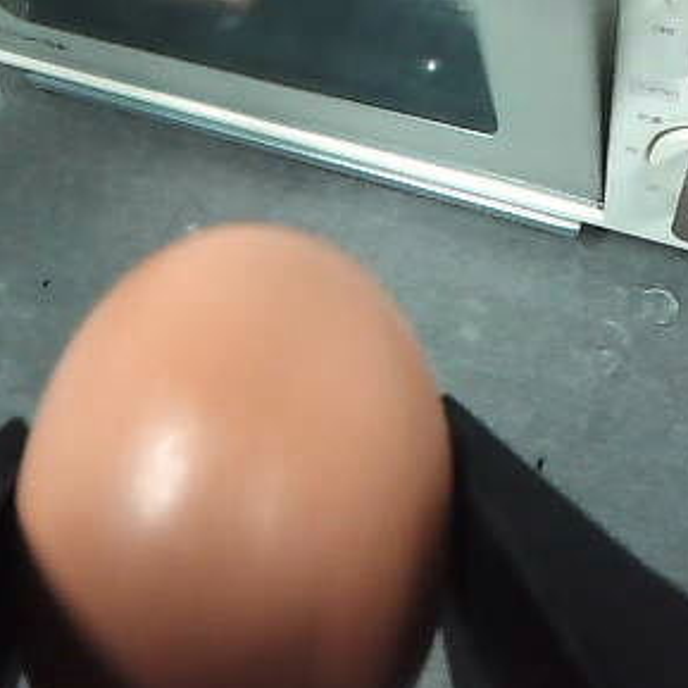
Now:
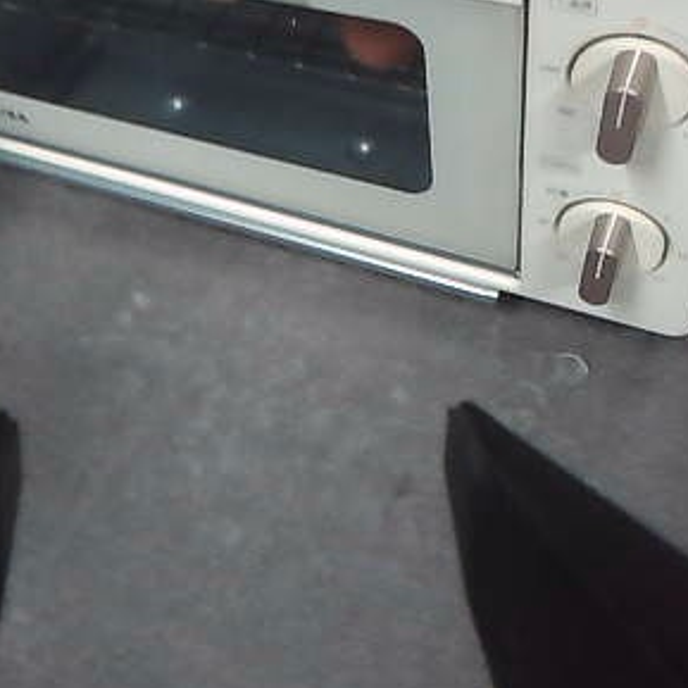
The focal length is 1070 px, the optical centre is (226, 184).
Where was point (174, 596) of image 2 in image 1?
hidden
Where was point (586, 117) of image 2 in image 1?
[687, 37]
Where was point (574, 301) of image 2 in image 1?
[666, 236]
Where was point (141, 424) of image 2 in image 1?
hidden
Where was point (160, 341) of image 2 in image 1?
hidden
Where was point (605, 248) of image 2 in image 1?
out of view
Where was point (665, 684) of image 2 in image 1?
on the gripper
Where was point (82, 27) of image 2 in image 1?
out of view
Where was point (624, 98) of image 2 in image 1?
out of view
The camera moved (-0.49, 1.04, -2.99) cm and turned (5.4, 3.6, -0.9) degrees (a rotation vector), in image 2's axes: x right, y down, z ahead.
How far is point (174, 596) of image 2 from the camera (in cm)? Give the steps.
In image 1: hidden, so can't triangulate
Depth by eye ≈ 39.5 cm
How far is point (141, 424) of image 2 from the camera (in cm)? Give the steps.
In image 1: hidden, so can't triangulate
Depth by eye ≈ 44.4 cm
